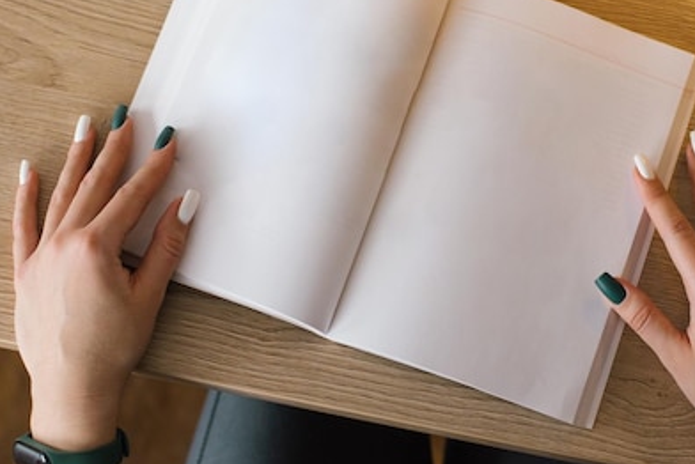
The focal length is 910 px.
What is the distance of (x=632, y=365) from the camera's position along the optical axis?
645 mm

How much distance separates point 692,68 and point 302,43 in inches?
11.7

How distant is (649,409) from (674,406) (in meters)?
0.02

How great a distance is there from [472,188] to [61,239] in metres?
0.29

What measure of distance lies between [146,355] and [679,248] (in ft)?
1.27

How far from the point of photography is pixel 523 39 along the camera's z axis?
657mm

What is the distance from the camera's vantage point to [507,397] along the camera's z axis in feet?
2.08

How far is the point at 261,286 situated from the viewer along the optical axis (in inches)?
24.8

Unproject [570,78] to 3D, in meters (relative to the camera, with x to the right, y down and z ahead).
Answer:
(0.16, -0.11, 0.66)

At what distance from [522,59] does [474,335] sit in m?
0.20

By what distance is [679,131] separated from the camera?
672mm

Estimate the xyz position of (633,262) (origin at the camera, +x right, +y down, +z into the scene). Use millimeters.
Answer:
(210, 23, 656)

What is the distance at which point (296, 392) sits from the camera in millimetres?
649

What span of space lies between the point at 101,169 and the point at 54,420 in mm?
183

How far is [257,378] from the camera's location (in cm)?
65

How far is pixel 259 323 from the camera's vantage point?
2.15 feet

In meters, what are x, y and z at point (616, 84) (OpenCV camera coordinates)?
(0.20, -0.11, 0.66)

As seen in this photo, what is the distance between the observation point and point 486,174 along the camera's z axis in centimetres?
65
